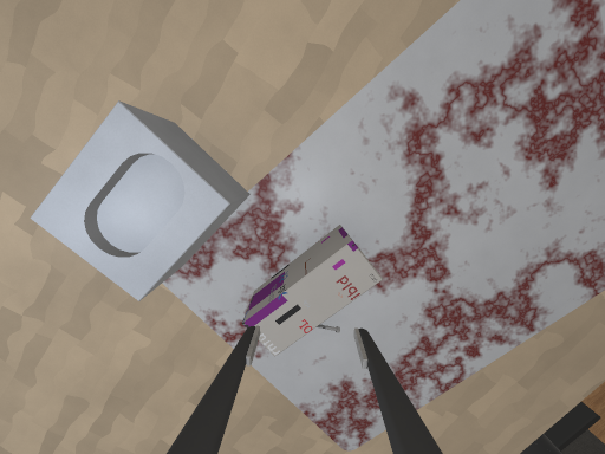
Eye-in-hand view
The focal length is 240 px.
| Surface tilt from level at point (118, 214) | 0° |
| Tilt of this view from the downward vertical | 13° |
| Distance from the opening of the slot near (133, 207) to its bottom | 8 mm |
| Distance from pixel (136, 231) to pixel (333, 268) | 117 mm |
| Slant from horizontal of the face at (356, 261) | 0° |
